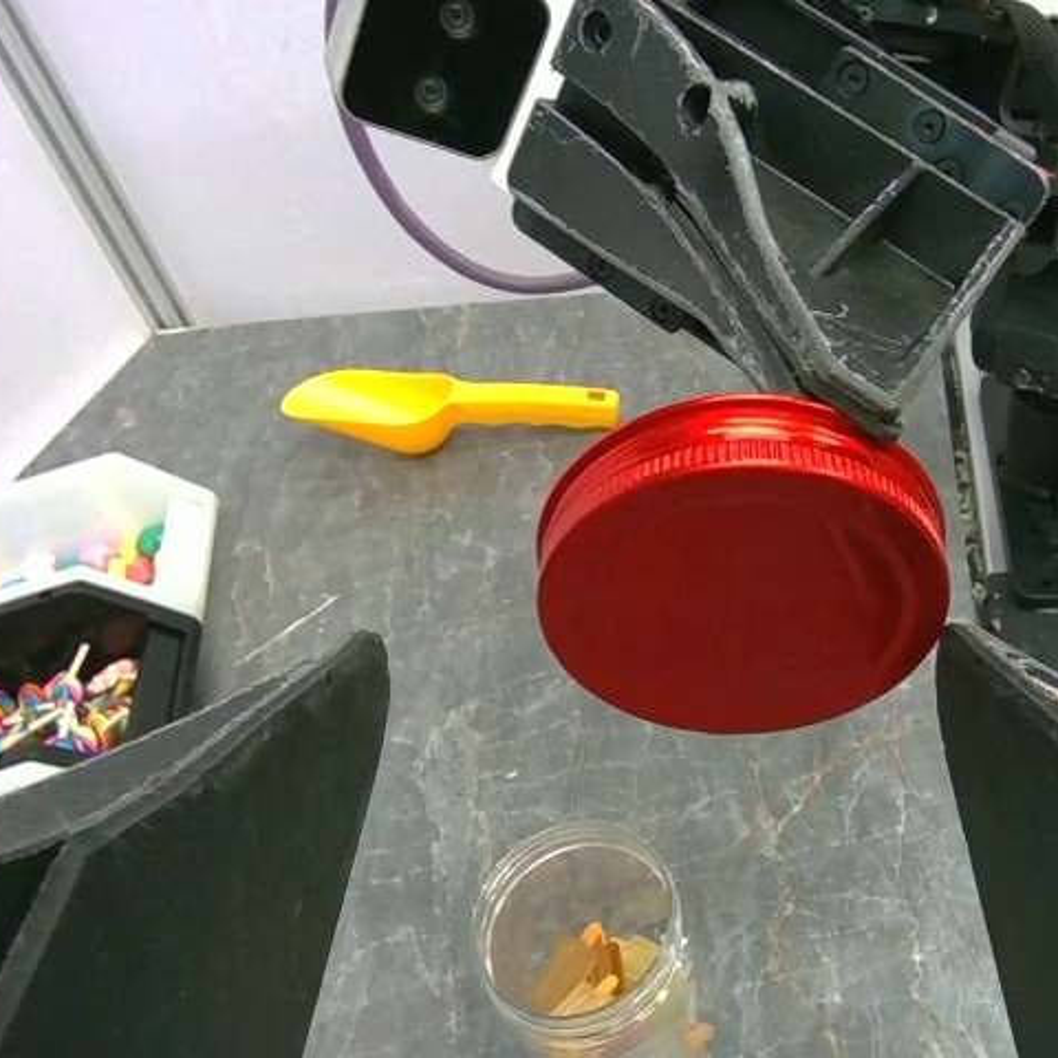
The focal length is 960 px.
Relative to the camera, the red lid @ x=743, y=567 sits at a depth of 13.5 centimeters.
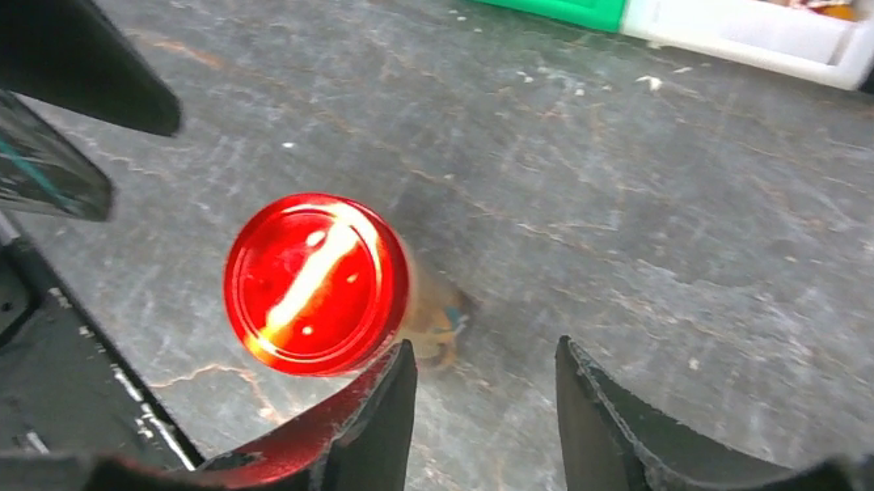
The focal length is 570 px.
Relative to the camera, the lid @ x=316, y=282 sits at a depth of 18.9 centimeters.
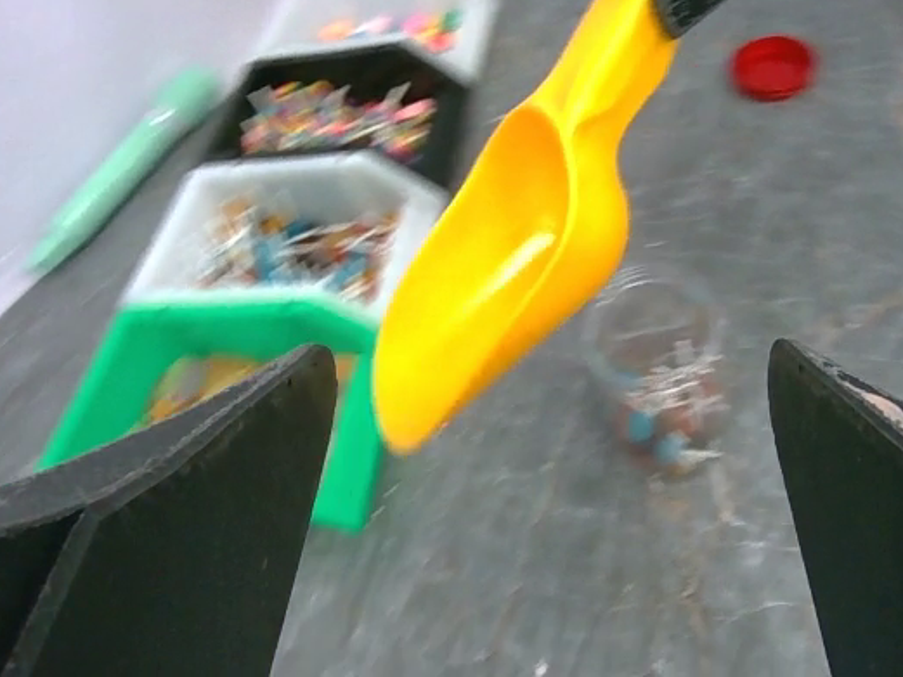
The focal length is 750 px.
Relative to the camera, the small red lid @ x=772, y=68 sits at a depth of 58.0 centimeters.
